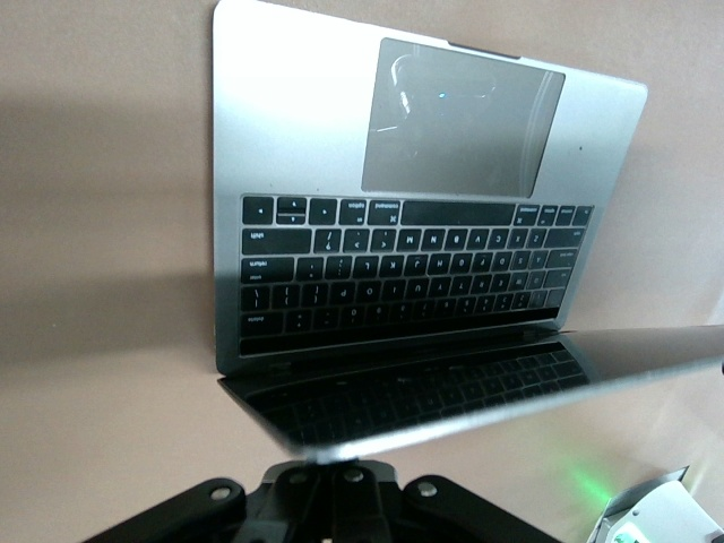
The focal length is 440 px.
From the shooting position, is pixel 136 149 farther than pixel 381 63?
No

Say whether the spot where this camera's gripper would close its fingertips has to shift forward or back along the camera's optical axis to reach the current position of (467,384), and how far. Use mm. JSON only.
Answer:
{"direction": "forward", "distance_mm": 35}

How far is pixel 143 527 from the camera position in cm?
9.7

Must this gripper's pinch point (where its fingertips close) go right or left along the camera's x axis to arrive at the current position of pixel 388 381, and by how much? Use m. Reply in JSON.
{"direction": "right", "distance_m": 0.021}

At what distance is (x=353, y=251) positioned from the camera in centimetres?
27.8

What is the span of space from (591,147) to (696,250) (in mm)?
217

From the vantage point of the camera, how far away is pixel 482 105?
271 mm

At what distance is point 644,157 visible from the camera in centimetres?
35.1

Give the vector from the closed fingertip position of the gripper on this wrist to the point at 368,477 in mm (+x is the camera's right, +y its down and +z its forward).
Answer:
(11, -8, -46)

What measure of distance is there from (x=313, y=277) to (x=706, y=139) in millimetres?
358

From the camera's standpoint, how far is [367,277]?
11.46 inches

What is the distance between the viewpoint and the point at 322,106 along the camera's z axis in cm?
23.3

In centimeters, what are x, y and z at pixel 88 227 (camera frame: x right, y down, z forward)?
(-13.9, -2.4, 21.8)

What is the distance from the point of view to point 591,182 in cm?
33.5

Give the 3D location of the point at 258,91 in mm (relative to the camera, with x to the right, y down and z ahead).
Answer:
(-53, -93, 218)

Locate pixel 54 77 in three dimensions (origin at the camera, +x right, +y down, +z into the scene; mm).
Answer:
(-134, -86, 188)

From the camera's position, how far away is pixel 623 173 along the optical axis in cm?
35.0

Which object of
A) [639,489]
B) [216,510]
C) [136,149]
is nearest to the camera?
[216,510]

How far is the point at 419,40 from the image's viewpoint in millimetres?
239

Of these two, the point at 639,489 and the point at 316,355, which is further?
the point at 639,489

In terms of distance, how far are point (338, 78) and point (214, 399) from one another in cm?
21.5

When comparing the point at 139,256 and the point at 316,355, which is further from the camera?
the point at 316,355

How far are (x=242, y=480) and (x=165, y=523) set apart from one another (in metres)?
0.258

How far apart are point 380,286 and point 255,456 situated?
161 mm

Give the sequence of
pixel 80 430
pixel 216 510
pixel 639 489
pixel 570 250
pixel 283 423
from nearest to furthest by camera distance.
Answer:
pixel 216 510, pixel 283 423, pixel 80 430, pixel 570 250, pixel 639 489

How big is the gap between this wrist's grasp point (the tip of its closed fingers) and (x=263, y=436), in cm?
17.8

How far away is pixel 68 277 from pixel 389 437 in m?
0.187
